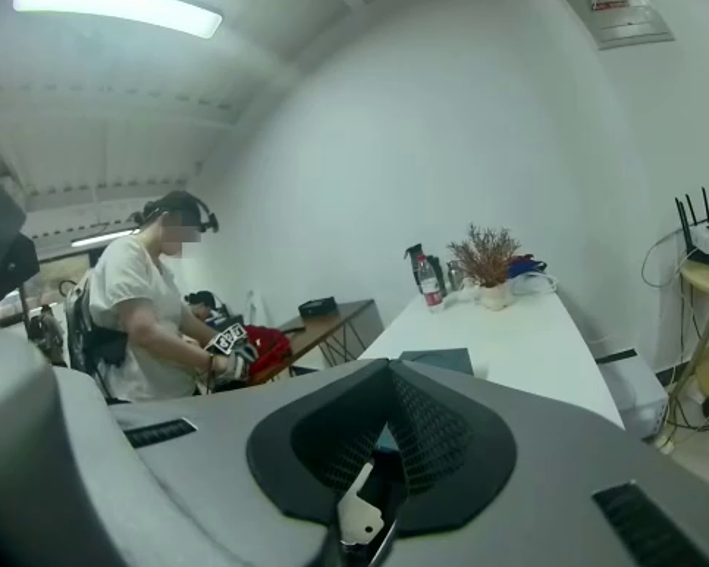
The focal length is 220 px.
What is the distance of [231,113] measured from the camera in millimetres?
2125

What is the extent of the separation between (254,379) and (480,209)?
141.3 centimetres

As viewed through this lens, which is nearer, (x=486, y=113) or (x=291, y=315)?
(x=486, y=113)

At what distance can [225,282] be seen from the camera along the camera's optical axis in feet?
9.95

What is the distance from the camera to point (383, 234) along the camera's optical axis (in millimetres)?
1460

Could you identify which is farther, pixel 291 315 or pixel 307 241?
pixel 291 315

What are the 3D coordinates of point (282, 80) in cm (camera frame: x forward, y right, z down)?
(160.2, -76.8, -189.5)

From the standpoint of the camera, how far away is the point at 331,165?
154.6 centimetres

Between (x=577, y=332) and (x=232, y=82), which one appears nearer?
(x=577, y=332)

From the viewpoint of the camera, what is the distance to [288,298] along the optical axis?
88.63 inches

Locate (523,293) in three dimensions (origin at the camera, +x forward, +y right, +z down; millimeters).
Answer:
(694, 625, 53)

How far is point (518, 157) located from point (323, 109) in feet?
4.79

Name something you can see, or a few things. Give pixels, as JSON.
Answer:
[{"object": "box", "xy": [427, 362]}]

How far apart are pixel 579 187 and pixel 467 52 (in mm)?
1028

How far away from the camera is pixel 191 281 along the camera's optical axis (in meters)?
4.00

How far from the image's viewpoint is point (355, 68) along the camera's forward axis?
1195 mm

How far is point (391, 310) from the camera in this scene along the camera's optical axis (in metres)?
1.60

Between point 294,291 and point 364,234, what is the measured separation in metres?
0.99
